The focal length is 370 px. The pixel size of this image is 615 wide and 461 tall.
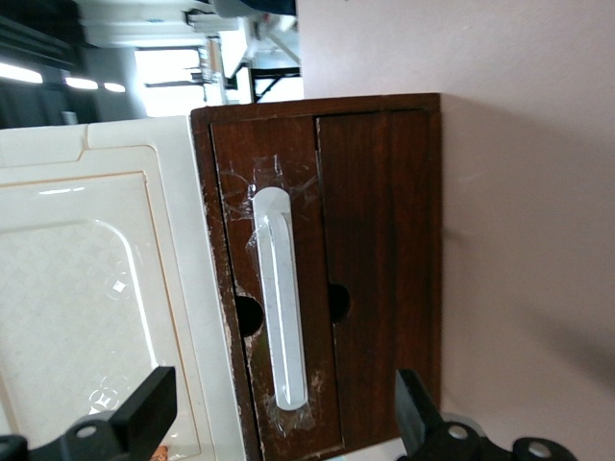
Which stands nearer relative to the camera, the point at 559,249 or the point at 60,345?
the point at 559,249

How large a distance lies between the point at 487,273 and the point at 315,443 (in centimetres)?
24.4

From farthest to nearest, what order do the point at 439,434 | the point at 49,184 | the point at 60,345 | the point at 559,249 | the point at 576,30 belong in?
1. the point at 60,345
2. the point at 49,184
3. the point at 559,249
4. the point at 576,30
5. the point at 439,434

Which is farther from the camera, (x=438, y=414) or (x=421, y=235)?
(x=421, y=235)

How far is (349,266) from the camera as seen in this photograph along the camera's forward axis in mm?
333

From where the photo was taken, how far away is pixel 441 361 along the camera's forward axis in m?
0.388

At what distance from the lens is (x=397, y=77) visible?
381 mm

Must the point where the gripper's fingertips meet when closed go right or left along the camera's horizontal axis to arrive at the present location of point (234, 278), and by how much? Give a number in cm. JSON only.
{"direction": "left", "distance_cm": 5.1}

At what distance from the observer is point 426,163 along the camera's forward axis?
1.065ft

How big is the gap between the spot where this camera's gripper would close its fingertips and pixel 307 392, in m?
0.221

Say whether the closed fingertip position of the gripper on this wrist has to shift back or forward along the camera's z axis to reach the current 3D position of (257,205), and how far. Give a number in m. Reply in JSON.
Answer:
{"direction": "forward", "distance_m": 0.134}

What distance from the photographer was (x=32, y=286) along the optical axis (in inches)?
11.26

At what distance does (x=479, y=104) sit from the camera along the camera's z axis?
0.892 ft

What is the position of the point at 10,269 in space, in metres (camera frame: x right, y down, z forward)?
(-0.227, 0.025, 0.280)

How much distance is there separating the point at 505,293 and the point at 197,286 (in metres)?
0.245

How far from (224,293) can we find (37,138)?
0.575 ft

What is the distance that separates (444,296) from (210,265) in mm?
222

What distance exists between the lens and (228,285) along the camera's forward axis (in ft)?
1.026

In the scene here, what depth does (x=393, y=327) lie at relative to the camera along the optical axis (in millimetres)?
362

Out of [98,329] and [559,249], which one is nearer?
[559,249]

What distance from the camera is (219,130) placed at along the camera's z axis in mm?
279

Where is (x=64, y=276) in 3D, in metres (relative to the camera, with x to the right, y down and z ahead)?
(-0.192, 0.031, 0.289)

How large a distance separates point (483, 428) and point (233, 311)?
0.808ft

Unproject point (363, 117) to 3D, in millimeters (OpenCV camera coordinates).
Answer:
(43, -96, 300)

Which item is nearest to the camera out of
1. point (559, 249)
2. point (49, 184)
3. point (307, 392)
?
point (559, 249)

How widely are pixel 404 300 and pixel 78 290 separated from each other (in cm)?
28.2

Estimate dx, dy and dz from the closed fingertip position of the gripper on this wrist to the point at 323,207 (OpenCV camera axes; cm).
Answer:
(2.3, -7.6, 15.0)
